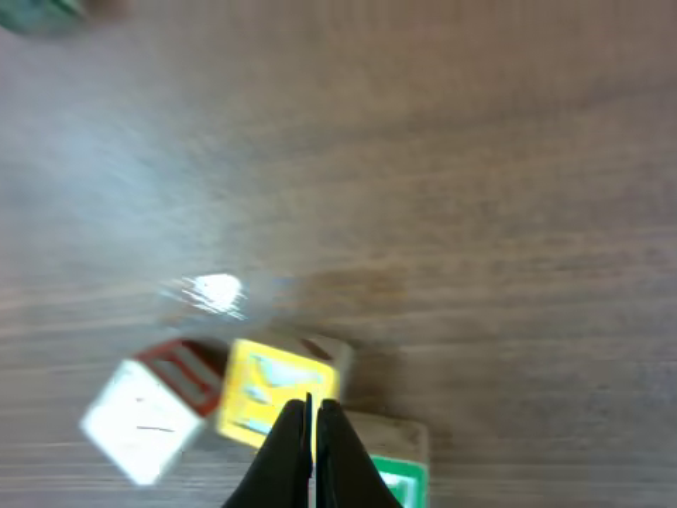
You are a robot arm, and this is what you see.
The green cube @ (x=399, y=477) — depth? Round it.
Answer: Around 12 cm.
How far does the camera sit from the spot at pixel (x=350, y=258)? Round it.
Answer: Approximately 15 cm.
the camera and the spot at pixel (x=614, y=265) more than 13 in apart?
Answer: no
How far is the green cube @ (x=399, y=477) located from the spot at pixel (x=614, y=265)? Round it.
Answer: It comes to 9 cm.
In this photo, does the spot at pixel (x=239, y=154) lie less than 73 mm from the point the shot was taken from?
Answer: no
